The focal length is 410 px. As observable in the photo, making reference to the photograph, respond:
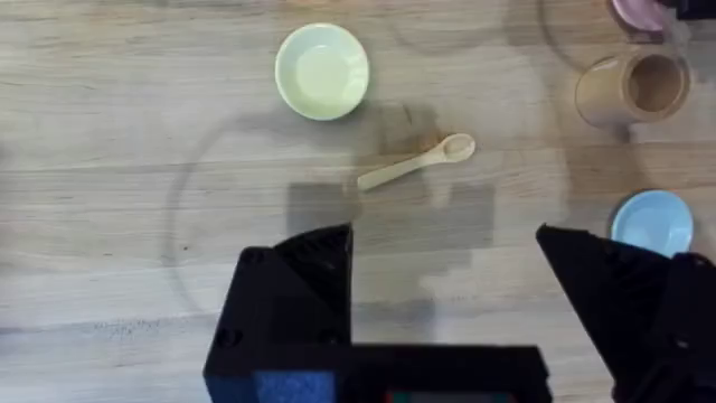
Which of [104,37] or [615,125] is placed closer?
[104,37]

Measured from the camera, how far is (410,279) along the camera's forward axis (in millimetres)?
384

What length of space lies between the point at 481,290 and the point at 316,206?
0.177 meters

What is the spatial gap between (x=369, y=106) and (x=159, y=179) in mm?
197

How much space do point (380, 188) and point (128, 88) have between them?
9.24 inches

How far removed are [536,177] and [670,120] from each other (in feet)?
0.453

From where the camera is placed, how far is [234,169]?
0.362 metres

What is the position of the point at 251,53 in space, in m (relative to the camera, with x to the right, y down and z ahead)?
(-0.089, -0.131, 0.351)

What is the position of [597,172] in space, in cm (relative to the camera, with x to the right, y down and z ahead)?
(22.9, -3.1, 38.4)

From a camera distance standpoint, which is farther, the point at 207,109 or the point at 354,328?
the point at 354,328

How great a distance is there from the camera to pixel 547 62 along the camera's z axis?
36.9 cm

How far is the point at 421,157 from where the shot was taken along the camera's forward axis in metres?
0.367

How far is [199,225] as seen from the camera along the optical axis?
1.199ft

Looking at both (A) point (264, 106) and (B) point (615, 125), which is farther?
(B) point (615, 125)

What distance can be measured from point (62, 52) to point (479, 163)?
14.70 inches

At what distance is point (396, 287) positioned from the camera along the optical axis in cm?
38.4

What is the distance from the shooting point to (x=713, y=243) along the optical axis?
40.0cm

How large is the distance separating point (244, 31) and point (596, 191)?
13.91 inches

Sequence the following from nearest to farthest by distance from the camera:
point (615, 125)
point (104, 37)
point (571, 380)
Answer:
point (104, 37), point (615, 125), point (571, 380)

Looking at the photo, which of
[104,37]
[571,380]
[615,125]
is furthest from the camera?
[571,380]

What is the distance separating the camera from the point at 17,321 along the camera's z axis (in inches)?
14.37

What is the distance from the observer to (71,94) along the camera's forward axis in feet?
1.135

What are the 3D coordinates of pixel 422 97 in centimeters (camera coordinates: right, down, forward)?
(6.1, -9.7, 36.5)
